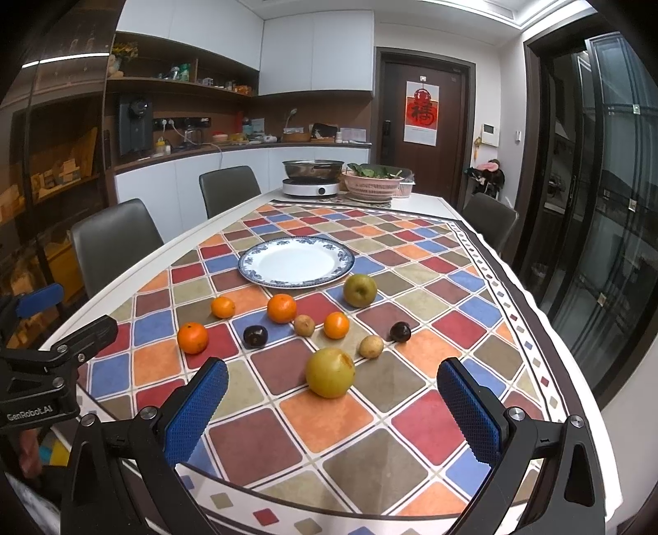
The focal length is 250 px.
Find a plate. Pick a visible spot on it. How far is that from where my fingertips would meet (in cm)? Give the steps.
Where the fingertips would meet: at (334, 353), depth ≈ 12.9 cm
Plate: at (295, 261), depth ≈ 48.9 cm
Forward = object depth − fingertip depth = 48.9 − 12.9 = 36.0 cm
Right of the fingertips ≈ -7.3 cm
Down from the fingertips ≈ -8.0 cm
Distance = √(forward² + right² + down²) = √(36.0² + (-7.3)² + (-8.0)²) = 37.6 cm
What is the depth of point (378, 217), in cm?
78.5
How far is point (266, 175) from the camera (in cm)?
204.1
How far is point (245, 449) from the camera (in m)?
0.178
